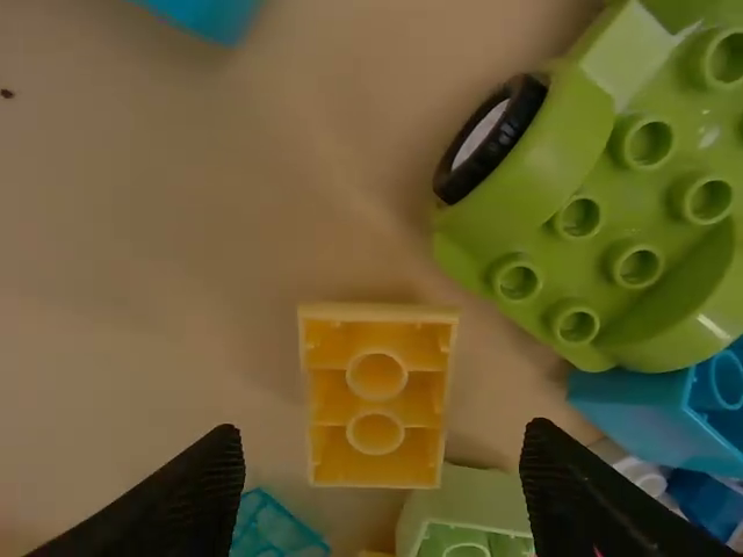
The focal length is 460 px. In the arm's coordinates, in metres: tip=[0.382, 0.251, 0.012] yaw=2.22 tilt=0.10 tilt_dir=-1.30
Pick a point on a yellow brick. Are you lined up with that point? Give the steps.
Yellow brick: pixel (376, 398)
Spot straight below the gripper: (387, 420)
Gap right in the image ≈ -0.002 m
Gap up in the image ≈ 0.006 m
Image right, in the arm's axes = (cos(yaw), sin(yaw)) = (cos(2.22), sin(2.22)) = (-0.605, 0.797)
Image up, in the arm's axes = (-sin(yaw), cos(yaw)) = (-0.797, -0.605)
Move = gap right × image right + gap up × image up = -0.002 × (-0.605, 0.797) + 0.006 × (-0.797, -0.605) = (-0.004, -0.005) m
Goal = tip + move = (0.382, 0.251) + (-0.004, -0.005) = (0.378, 0.246) m
Distance to move = √((-0.004)² + (-0.005)²) = 0.006 m
Lined up (within 0.02 m)? 0.006 < 0.02, so yes
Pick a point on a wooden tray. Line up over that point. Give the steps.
Wooden tray: pixel (151, 232)
Spot straight below the gripper: (387, 420)
Gap right in the image ≈ -0.059 m
Gap up in the image ≈ 0.037 m
Image right, in the arm's axes = (cos(yaw), sin(yaw)) = (cos(2.22), sin(2.22)) = (-0.605, 0.797)
Image up, in the arm's axes = (-sin(yaw), cos(yaw)) = (-0.797, -0.605)
Move = gap right × image right + gap up × image up = -0.059 × (-0.605, 0.797) + 0.037 × (-0.797, -0.605) = (0.006, -0.069) m
Goal = tip + move = (0.382, 0.251) + (0.006, -0.069) = (0.388, 0.182) m
Distance to move = √(0.006² + (-0.069)²) = 0.069 m
Lined up already (within 0.02 m)? 0.069 ≥ 0.02, so no
